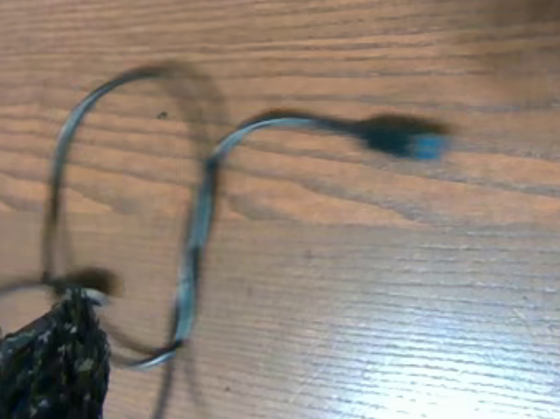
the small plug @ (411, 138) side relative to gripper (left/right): right
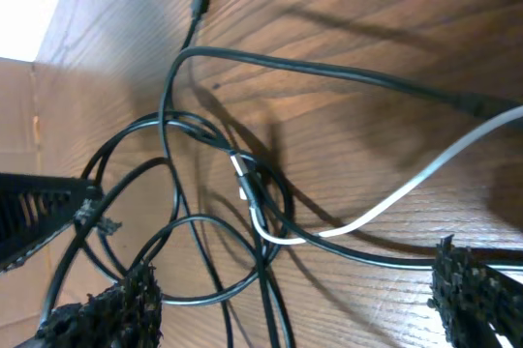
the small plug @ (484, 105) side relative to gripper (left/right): right
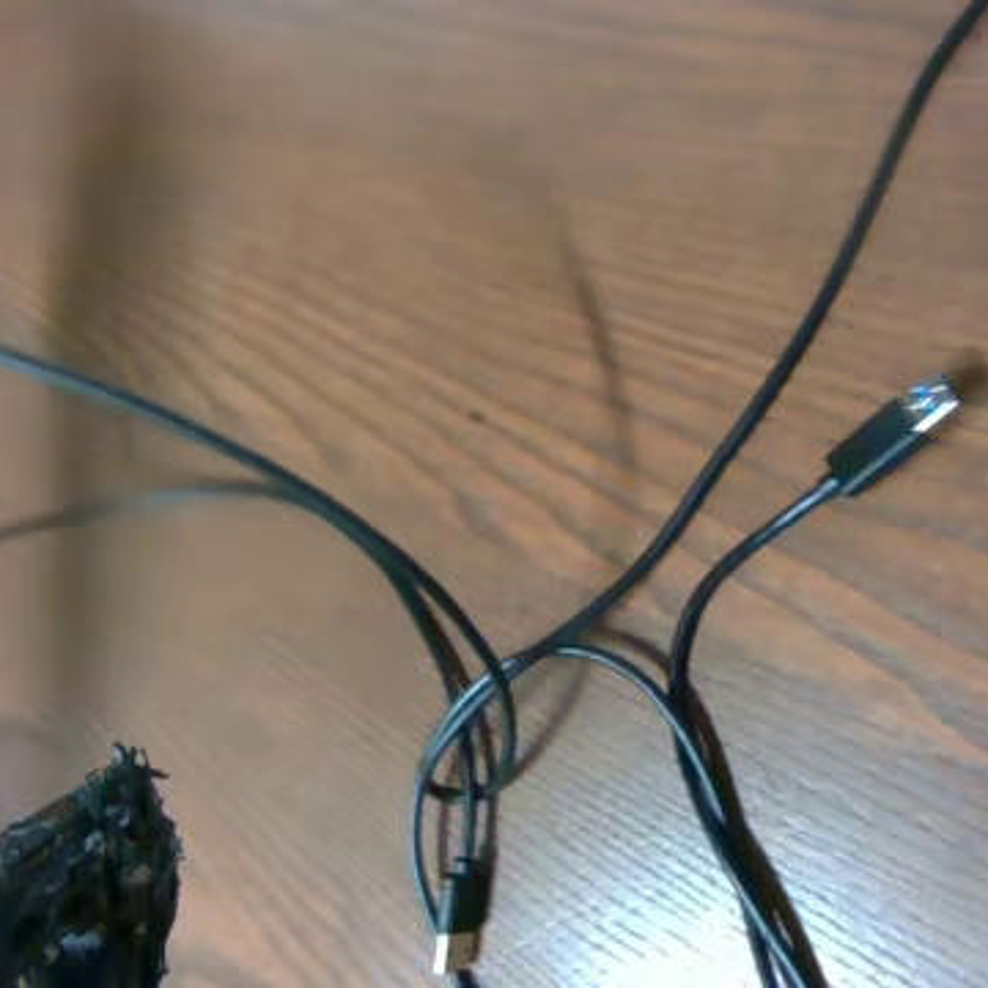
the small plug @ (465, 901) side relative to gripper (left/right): left
